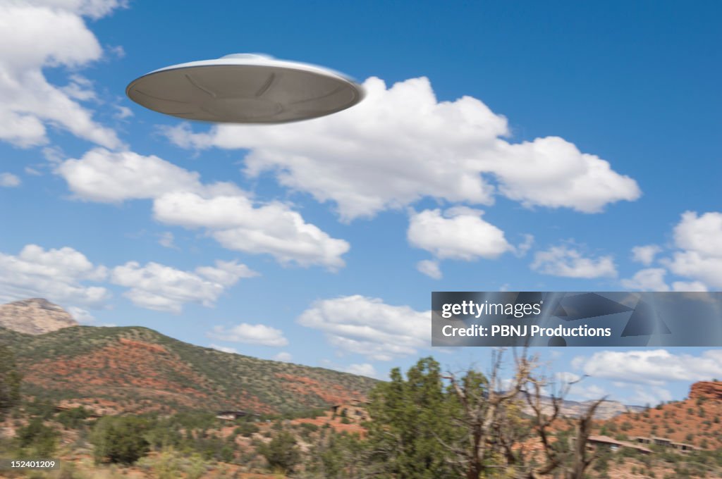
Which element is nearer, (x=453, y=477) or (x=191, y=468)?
(x=453, y=477)

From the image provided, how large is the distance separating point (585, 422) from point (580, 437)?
1.06 feet

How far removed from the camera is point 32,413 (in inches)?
1706

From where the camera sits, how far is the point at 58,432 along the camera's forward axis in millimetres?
37781

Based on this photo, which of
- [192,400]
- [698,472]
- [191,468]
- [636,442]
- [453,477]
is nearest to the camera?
[453,477]

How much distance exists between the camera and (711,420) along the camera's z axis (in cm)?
6372

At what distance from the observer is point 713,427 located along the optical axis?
6103cm

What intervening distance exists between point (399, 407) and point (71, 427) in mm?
27270

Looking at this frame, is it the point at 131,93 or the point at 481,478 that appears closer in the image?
the point at 131,93

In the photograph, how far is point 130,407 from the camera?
208ft

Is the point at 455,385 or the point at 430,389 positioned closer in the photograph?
the point at 455,385

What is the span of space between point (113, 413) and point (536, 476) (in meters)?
53.4

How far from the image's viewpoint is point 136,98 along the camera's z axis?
484 inches

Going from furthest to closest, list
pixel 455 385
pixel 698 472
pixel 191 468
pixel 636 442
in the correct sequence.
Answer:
pixel 636 442 > pixel 698 472 > pixel 191 468 > pixel 455 385

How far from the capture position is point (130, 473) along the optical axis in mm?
27375

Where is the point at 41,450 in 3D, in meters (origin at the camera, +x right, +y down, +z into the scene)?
(-13.89, 9.17, 28.67)

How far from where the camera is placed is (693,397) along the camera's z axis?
73.1 meters

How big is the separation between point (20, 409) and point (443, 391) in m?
32.0

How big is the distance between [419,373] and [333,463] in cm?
584

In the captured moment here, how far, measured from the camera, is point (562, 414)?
1374 cm

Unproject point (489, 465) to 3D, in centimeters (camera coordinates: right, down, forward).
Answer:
(298, 525, 1530)

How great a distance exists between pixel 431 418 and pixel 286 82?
605 inches

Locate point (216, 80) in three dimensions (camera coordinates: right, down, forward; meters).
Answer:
(-2.37, -2.61, 10.85)
